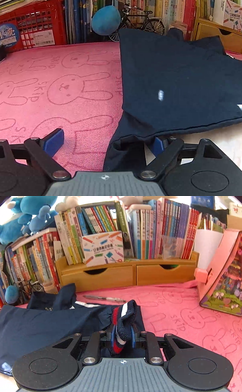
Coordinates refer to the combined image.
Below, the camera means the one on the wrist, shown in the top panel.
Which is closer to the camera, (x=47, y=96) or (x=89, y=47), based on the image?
(x=47, y=96)

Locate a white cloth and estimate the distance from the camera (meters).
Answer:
(225, 145), 0.132 meters

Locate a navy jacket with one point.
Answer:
[185, 85]

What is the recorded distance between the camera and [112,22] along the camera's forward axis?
1.022 feet

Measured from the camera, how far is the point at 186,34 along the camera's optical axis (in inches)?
15.13

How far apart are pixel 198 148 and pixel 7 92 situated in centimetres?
27.9

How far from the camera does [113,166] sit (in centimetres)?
12.1

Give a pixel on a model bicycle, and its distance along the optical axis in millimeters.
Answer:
[137,19], 366 millimeters

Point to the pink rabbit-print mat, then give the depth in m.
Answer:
(45,89), 0.216 m

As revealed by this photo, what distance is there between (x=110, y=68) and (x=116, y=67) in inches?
0.41

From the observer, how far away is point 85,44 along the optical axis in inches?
13.68

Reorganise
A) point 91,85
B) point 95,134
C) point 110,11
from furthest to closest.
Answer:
1. point 110,11
2. point 91,85
3. point 95,134

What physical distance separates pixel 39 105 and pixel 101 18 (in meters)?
0.236

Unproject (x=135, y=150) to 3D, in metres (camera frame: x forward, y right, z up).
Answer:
(0.131, 0.014, -0.048)

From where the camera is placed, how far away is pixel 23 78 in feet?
0.784

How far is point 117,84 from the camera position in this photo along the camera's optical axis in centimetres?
23.4

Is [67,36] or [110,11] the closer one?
[110,11]

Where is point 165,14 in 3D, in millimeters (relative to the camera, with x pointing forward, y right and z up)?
(376, 137, 244)

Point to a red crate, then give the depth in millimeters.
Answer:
[25,25], 295 millimeters

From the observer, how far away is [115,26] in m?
0.327

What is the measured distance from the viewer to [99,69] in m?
0.267

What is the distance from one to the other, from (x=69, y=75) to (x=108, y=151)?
0.169m
